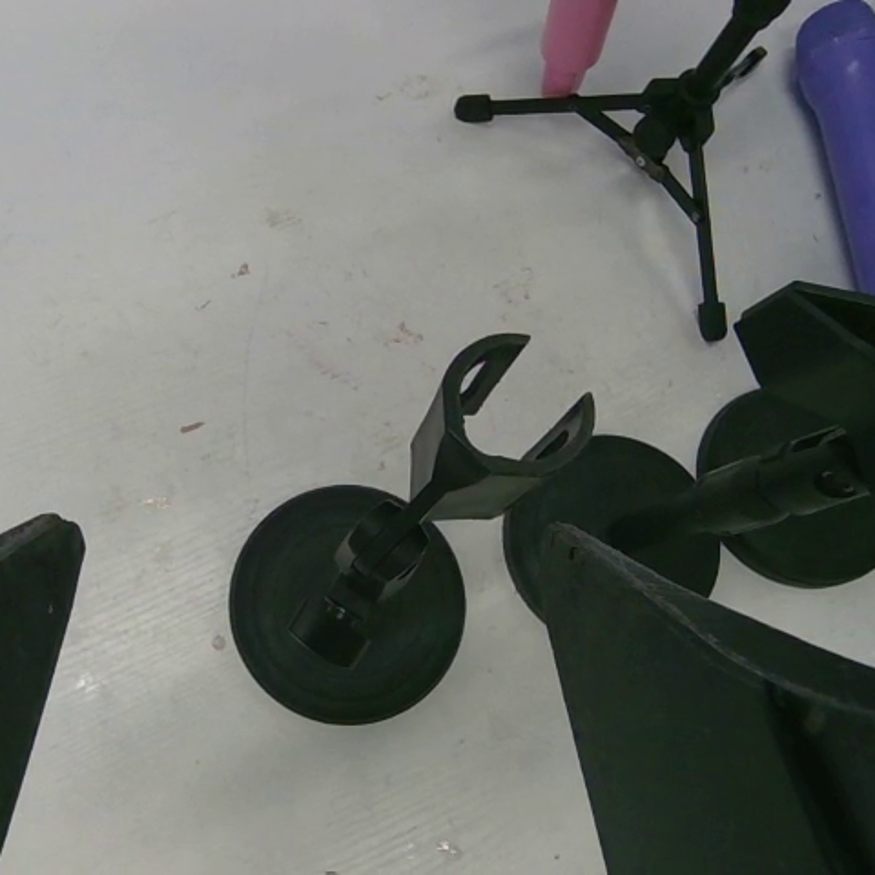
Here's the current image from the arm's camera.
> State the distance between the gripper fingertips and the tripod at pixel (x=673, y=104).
0.367 metres
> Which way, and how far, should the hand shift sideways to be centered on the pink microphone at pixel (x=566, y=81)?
right by 0.129 metres
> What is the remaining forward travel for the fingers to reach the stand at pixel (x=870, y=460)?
0.048 metres
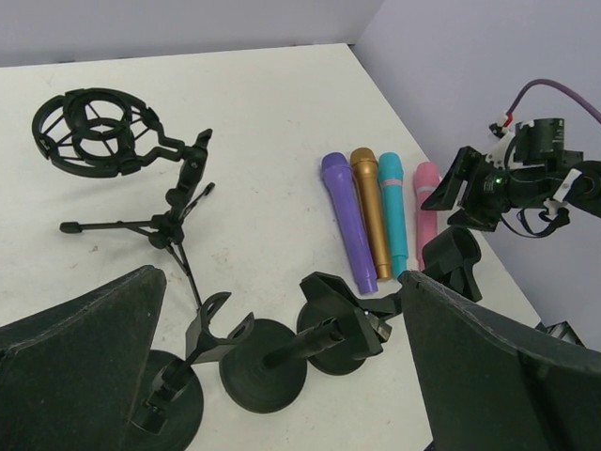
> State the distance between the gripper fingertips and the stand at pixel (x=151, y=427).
0.218 metres
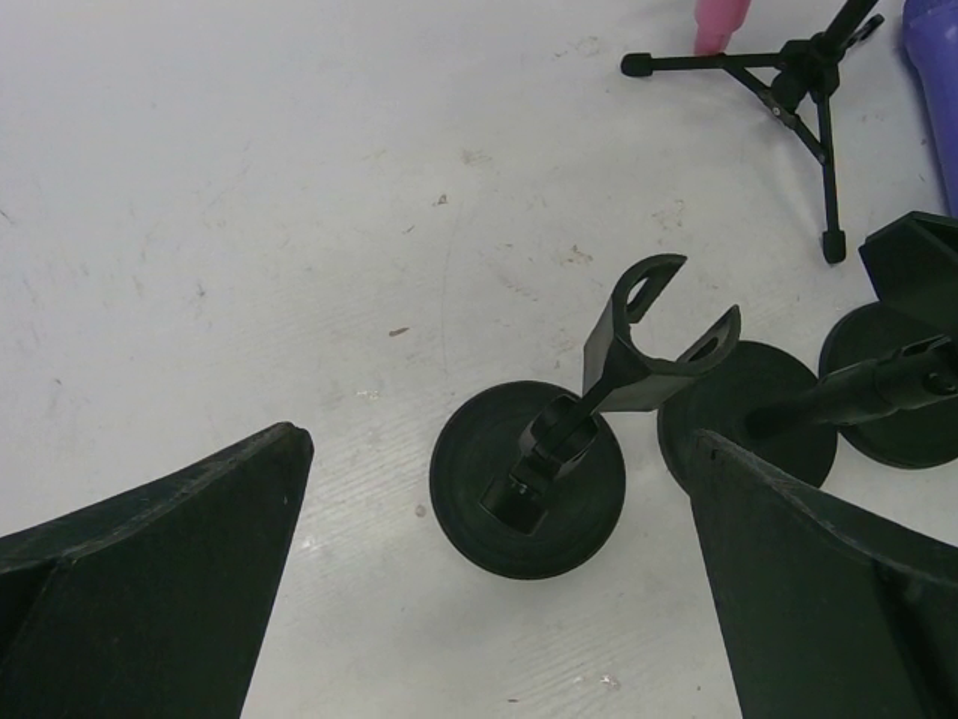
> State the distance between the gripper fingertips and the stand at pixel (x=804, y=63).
0.366 metres
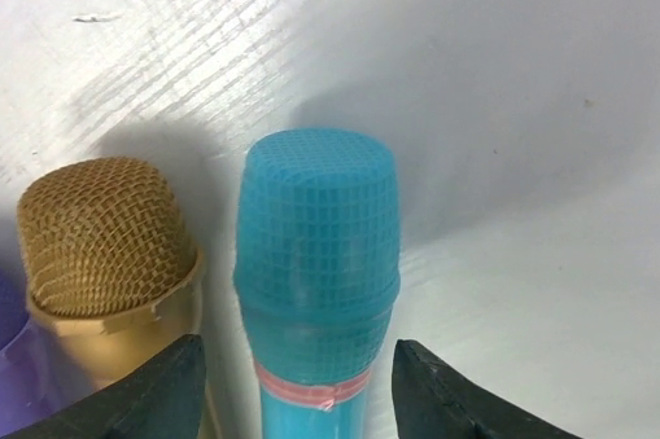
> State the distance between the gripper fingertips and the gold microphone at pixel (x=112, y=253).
0.053 metres
